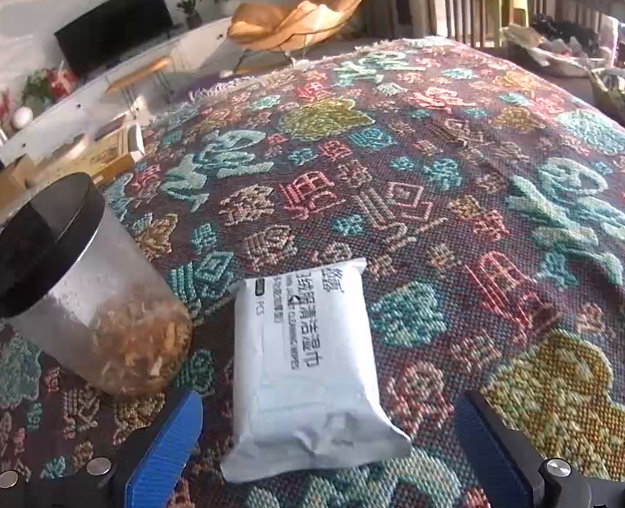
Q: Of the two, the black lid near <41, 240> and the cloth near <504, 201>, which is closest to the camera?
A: black lid
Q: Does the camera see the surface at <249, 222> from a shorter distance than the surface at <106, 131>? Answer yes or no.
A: yes
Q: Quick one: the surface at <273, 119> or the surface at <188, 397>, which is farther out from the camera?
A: surface at <273, 119>
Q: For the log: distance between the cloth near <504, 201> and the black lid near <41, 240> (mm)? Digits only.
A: 290
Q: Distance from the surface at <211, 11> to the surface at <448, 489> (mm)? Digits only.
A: 2908
